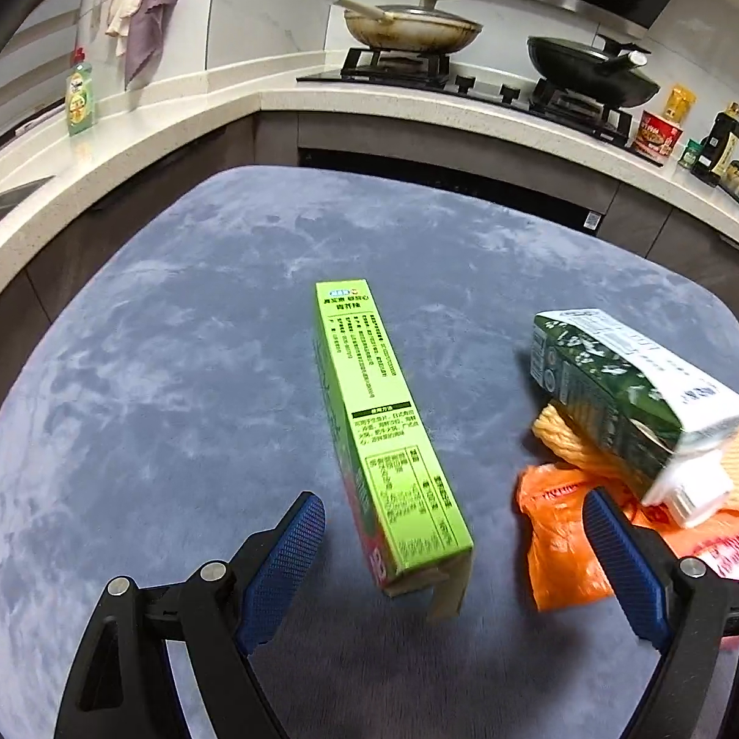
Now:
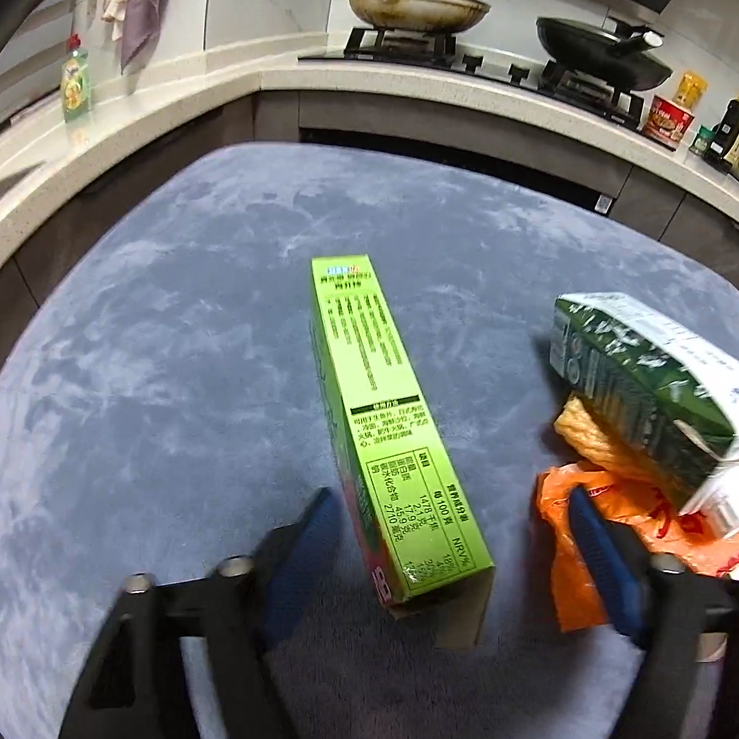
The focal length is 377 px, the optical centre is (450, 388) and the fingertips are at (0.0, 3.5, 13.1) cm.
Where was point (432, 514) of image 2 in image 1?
[421, 501]
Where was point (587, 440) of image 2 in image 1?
[561, 441]
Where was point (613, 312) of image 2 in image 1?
[584, 326]
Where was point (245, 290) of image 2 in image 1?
[253, 308]
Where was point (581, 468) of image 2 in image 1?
[557, 467]
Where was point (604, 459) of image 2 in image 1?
[577, 458]
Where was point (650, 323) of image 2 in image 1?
[617, 335]
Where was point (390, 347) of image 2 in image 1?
[386, 361]
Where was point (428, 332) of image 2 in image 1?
[420, 348]
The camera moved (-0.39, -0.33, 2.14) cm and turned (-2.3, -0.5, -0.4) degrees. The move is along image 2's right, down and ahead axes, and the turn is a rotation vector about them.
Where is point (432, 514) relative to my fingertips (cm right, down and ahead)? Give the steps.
Match in image 1: (421, 501)
Lens distortion: small
Without the rotation = (421, 501) rotated by (2.3, 0.5, 0.4) degrees = (424, 484)
Parallax in y = 484 − 514 = -30 px
Pixels from centre = 484 − 388 = 96 px
Depth = (focal length × move down − pixels from centre × move ahead) / parallax = (377 × (-0.33) − 96 × 2.14) / (-30) = (-124.41 − 205.44) / (-30) = -329.85 / (-30) = 11.0 cm
Right of the camera = (x − centre x) × depth / focal length = (432 − 450) × 11.0 / 377 = -0.5 cm
Down from the camera = (y − centre y) × depth / focal length = (514 − 388) × 11.0 / 377 = 3.7 cm
From the fingertips = (right, down, depth) − fingertips = (-0.5, 3.7, 11.0) − (0.0, 3.5, 13.1) = (-0.5, 0.2, -2.1) cm
Between the fingers? yes
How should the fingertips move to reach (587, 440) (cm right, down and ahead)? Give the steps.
Match in image 1: (561, 441)
Lens distortion: too large to triangulate
Depth by eye ≈ 15.0 cm
Right of the camera ≈ 5.7 cm
Down from the camera ≈ 2.2 cm
From the fingertips = (right, down, depth) − fingertips = (5.7, 2.2, 15.0) − (0.0, 3.5, 13.1) = (5.7, -1.3, 1.9) cm
Between the fingers? no
